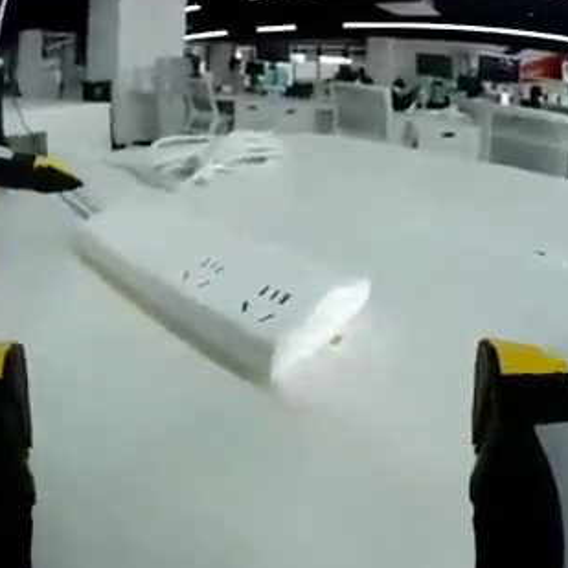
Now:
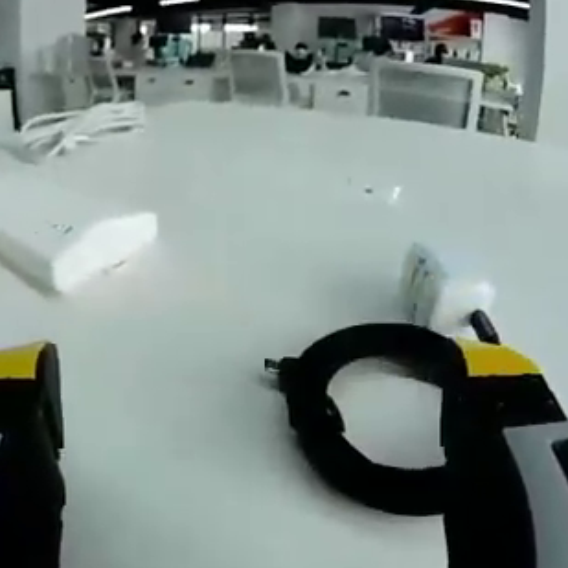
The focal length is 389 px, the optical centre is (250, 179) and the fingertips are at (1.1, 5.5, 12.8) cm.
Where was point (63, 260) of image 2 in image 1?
[287, 343]
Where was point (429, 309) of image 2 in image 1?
out of view
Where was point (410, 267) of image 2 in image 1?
out of view
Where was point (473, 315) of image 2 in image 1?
out of view
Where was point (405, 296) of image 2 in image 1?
out of view
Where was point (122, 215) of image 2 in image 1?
[339, 282]
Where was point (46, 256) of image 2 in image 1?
[262, 336]
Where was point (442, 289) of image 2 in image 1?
out of view
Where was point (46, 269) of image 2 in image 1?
[261, 351]
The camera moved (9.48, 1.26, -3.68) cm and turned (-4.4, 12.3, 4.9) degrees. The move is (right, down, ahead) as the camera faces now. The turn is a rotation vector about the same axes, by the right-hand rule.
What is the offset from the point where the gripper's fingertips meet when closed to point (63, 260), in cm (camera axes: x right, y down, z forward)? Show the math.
Match in image 1: (287, 343)
Lens distortion: too large to triangulate
Depth ≈ 20.6 cm
Right of the camera ≈ -10.9 cm
Down from the camera ≈ 4.7 cm
From the fingertips = (right, down, depth) - fingertips = (-10.9, 4.7, 20.6) - (1.1, 5.5, 12.8) = (-12.0, -0.8, 7.8) cm
Between the fingers? no
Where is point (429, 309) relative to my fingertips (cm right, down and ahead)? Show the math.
Match in image 1: out of view, so can't triangulate
Depth ≈ 16.2 cm
Right of the camera ≈ 8.4 cm
Down from the camera ≈ 6.2 cm
From the fingertips = (right, down, depth) - fingertips = (8.4, 6.2, 16.2) - (1.1, 5.5, 12.8) = (7.3, 0.7, 3.4) cm
Between the fingers? no
